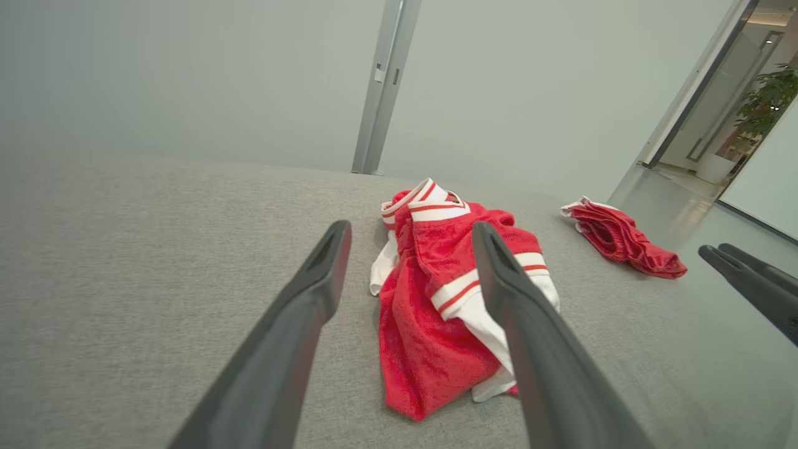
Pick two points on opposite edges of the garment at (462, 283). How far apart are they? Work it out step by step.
Actual span ≈ 15.9 cm
Edge pixels: (449, 192), (479, 401)
Span in pixels = sqrt((479 - 449)^2 + (401 - 192)^2) = 211 px
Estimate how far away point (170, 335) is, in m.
0.187
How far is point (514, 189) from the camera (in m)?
1.019
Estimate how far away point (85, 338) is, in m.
0.169
